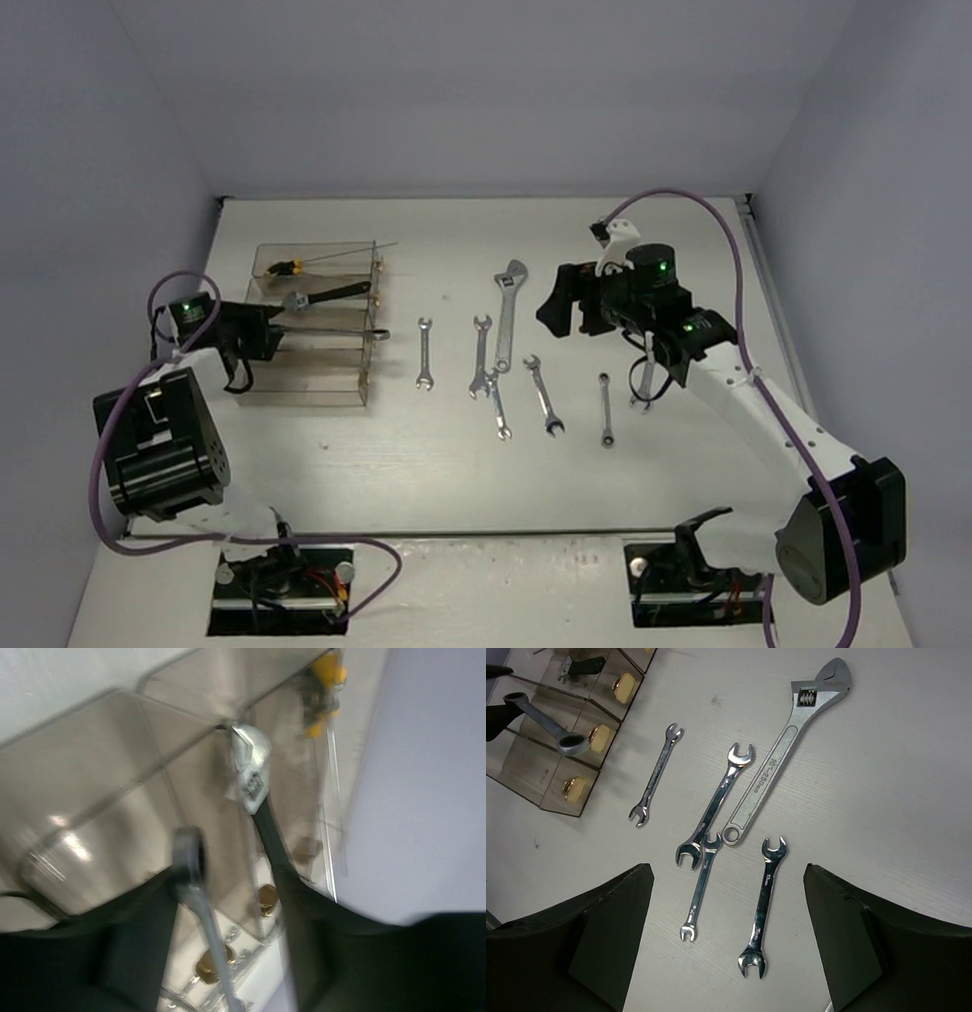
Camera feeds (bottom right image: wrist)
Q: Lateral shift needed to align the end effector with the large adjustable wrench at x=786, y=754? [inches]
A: right 2.6 inches
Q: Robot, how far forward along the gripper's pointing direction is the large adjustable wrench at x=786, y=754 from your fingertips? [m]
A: about 0.207 meters
